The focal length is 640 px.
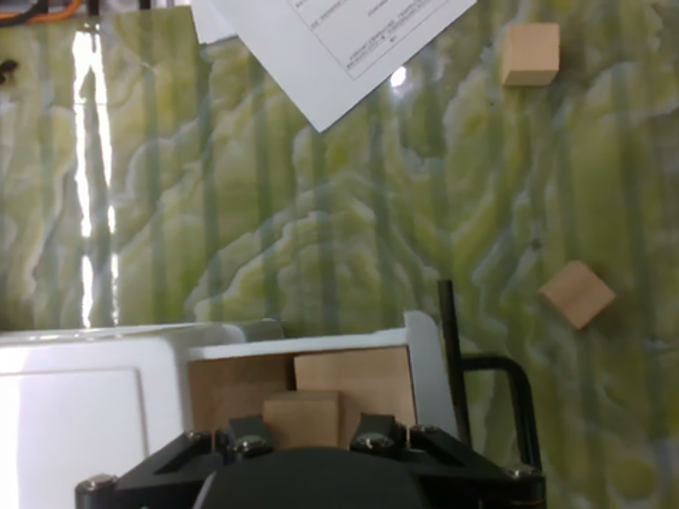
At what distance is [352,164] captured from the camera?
432mm

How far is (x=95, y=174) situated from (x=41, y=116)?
0.060 meters

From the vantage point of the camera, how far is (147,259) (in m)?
0.444

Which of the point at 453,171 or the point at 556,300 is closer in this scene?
the point at 556,300

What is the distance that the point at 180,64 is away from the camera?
1.477 ft

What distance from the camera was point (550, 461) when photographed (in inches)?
15.99

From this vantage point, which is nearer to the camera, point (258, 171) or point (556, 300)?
point (556, 300)

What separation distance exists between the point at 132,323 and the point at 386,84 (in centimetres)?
24.1

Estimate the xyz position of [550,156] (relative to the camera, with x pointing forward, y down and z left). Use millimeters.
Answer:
(418, -64, -137)

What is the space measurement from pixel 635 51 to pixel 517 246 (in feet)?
0.481

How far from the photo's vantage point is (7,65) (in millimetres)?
464

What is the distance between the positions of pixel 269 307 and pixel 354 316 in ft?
0.190

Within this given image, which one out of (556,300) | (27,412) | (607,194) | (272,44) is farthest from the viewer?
(272,44)

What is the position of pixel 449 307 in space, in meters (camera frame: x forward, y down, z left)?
(0.418, 0.035, -0.071)

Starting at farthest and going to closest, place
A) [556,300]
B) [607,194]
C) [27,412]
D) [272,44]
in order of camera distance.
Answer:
1. [272,44]
2. [607,194]
3. [556,300]
4. [27,412]

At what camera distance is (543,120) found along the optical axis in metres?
0.420

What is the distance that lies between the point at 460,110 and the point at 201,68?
0.183 metres

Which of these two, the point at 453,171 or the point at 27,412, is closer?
the point at 27,412

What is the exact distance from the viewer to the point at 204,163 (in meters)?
0.444

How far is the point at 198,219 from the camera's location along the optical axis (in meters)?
0.442

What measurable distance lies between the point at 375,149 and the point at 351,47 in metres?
0.073

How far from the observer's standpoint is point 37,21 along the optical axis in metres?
0.463

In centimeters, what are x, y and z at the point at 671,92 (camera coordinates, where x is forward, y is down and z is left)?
(41.2, -10.3, -21.1)
